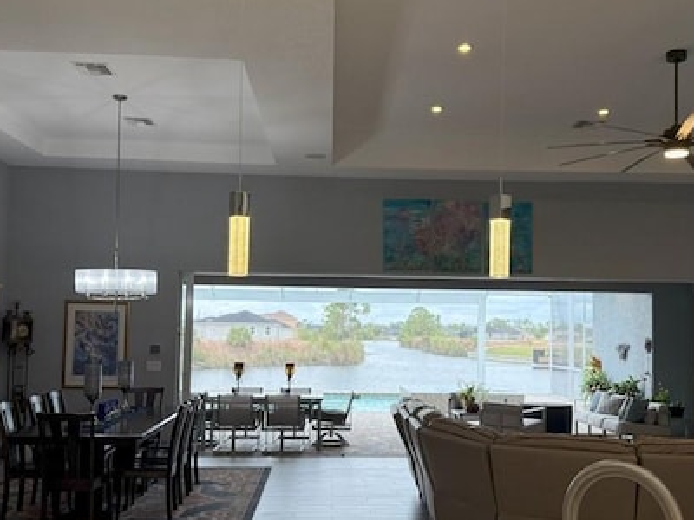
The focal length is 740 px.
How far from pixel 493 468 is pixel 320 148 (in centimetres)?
414

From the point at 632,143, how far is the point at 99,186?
6.01m

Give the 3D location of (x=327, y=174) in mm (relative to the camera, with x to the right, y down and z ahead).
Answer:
(-233, -1017, 8872)

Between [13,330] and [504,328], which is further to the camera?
[504,328]

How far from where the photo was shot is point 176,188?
29.3 feet

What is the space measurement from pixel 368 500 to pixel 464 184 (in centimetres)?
401

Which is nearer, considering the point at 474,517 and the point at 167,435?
the point at 474,517

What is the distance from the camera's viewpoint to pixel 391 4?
4.90 meters

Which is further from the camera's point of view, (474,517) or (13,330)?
(13,330)

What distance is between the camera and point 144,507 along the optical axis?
6528 millimetres

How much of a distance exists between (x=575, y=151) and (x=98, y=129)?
5319mm

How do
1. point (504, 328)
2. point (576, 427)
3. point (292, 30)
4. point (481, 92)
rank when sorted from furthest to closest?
point (504, 328)
point (576, 427)
point (481, 92)
point (292, 30)

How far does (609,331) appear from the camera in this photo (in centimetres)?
1377

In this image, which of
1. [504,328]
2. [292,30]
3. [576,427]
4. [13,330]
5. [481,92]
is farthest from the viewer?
[504,328]

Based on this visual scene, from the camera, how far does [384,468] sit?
8.61 m

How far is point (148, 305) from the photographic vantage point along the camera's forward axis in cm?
885

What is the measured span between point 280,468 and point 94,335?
271 centimetres

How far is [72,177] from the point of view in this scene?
8.92m

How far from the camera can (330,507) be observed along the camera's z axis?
657 centimetres

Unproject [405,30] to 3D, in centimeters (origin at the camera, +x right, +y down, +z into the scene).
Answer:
(42, -164, 535)

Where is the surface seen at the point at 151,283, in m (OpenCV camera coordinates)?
(-1.95, 0.24, 7.41)

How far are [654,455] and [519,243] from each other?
4843 millimetres

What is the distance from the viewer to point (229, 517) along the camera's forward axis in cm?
613
